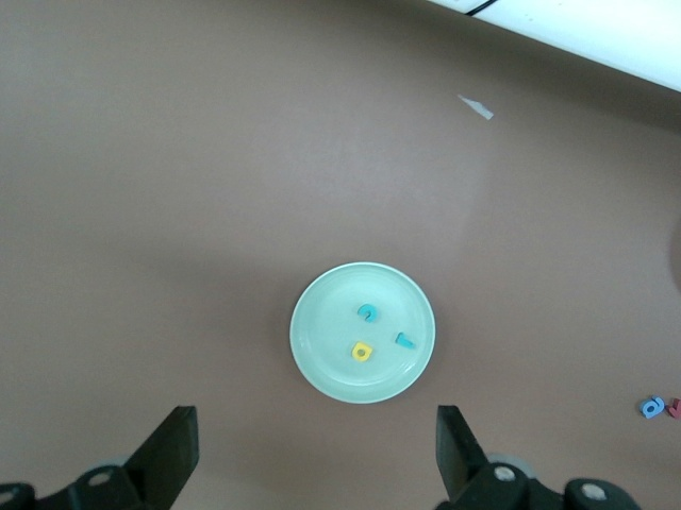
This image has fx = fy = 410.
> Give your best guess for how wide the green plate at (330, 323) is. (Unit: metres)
0.197
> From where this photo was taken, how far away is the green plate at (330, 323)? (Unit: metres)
0.576
